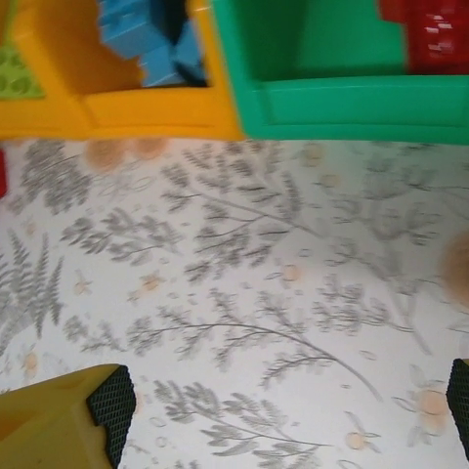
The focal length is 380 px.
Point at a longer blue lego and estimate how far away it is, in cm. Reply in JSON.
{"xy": [132, 24], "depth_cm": 20.8}
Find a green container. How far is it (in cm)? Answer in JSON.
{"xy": [317, 65], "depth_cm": 21.6}
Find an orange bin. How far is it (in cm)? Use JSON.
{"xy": [95, 100], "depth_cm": 22.3}
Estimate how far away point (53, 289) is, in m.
0.278
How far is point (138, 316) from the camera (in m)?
0.245
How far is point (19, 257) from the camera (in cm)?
29.7
